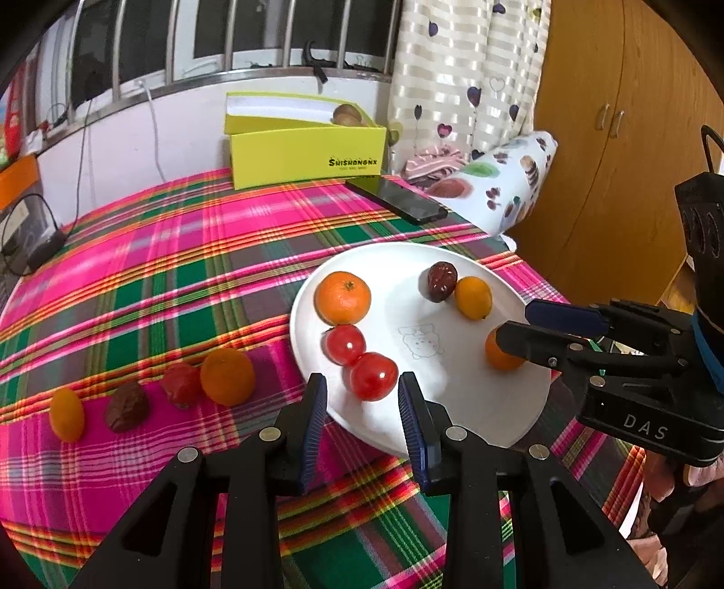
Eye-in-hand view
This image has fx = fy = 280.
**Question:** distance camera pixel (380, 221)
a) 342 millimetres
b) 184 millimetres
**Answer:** a) 342 millimetres

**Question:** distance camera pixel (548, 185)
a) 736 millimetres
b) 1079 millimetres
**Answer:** a) 736 millimetres

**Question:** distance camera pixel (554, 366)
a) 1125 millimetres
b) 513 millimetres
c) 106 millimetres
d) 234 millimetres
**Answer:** c) 106 millimetres

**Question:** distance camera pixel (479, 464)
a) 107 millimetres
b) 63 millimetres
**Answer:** b) 63 millimetres

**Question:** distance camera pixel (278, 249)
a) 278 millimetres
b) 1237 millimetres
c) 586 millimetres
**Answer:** a) 278 millimetres

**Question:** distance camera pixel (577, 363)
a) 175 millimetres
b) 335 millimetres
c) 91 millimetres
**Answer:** c) 91 millimetres

